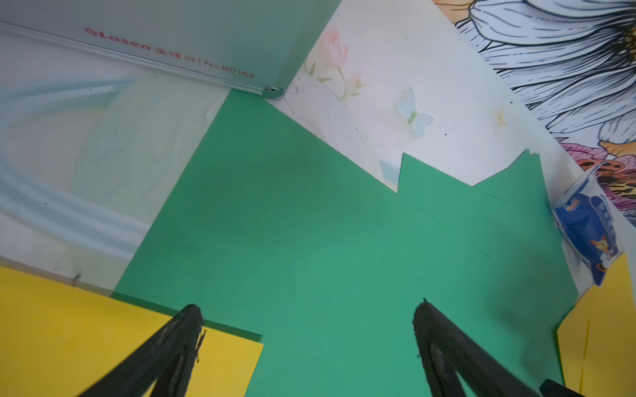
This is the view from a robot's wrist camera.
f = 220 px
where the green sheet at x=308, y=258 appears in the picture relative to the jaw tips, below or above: Above.
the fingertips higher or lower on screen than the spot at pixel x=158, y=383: Higher.
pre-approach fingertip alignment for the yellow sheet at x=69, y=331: 4.3 inches left / 0.4 inches down.
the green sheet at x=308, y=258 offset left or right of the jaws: 0.1 inches left.
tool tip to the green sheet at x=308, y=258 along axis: 2.1 inches.
